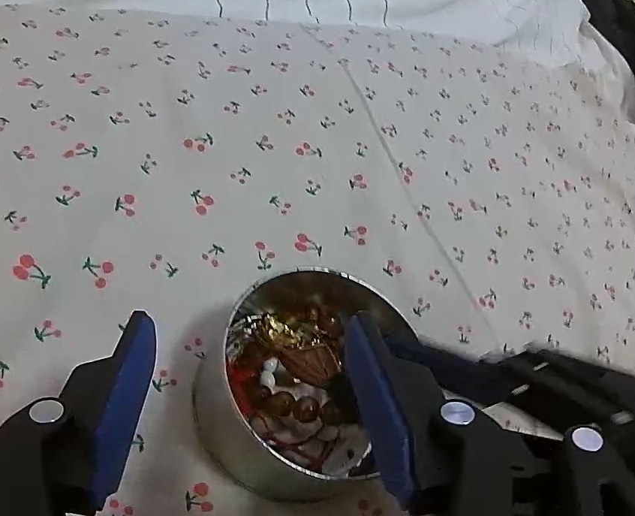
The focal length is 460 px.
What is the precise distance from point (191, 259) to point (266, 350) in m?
0.065

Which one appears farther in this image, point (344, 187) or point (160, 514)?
point (344, 187)

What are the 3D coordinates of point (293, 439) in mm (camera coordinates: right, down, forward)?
(-8, 78, 189)

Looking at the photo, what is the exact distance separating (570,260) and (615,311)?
62 millimetres

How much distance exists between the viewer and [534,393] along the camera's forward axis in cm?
16.4

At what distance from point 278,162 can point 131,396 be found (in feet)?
0.734

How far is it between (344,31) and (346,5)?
0.095 meters

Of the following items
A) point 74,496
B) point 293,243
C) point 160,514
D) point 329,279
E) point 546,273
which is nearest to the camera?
point 74,496

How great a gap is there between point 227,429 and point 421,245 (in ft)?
0.604

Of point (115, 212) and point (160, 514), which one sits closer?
point (160, 514)

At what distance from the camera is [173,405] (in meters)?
0.188

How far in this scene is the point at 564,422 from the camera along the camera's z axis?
15.5cm

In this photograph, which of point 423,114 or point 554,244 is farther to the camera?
point 423,114

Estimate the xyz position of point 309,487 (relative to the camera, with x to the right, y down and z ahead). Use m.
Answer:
(0.000, 0.089, 0.164)

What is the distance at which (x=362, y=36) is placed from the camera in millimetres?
426

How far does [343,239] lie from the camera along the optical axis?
28.2 centimetres

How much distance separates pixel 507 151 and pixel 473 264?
166 mm

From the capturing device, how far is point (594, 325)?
0.310 metres

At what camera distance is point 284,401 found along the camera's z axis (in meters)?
0.194

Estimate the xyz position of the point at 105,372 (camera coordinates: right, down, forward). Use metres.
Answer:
(-0.045, 0.026, 0.090)

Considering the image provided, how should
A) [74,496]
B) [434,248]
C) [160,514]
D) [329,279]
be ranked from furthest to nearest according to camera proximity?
1. [434,248]
2. [329,279]
3. [160,514]
4. [74,496]

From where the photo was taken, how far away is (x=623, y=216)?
42.6 centimetres

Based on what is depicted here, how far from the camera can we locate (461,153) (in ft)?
1.255
